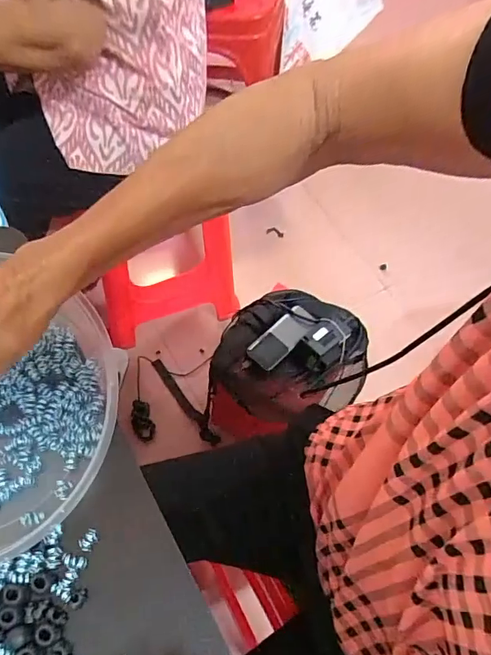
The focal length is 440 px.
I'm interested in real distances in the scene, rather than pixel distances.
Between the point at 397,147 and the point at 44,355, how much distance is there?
0.272 metres

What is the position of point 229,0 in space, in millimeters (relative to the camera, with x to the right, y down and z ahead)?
(-55, -667, 1109)

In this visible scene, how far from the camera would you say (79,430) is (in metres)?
0.292

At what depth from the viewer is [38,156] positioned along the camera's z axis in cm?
72.3

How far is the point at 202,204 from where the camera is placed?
0.317 m

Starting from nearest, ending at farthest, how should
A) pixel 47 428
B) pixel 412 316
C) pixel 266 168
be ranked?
pixel 47 428 < pixel 266 168 < pixel 412 316

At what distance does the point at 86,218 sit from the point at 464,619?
320 millimetres

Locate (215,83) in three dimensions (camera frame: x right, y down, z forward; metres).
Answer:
(-0.120, -0.729, 1.573)

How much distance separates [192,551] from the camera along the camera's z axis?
1.487ft

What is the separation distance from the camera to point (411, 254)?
1342 millimetres

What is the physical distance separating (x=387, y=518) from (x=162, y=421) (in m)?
0.813

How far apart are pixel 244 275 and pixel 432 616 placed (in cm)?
106.7

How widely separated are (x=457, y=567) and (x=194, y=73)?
71.6cm

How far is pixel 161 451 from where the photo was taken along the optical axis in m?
1.025

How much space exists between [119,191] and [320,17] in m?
1.567

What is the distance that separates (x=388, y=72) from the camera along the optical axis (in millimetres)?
287

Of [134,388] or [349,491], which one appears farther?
[134,388]

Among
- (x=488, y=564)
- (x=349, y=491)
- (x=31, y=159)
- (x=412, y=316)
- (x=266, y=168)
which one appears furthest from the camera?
(x=412, y=316)

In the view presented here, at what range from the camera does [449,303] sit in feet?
4.370

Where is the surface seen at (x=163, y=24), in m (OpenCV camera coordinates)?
(-0.117, -0.376, 0.651)

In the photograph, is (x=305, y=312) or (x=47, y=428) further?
(x=305, y=312)

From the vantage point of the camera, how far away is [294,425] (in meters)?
0.524

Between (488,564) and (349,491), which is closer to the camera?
(488,564)
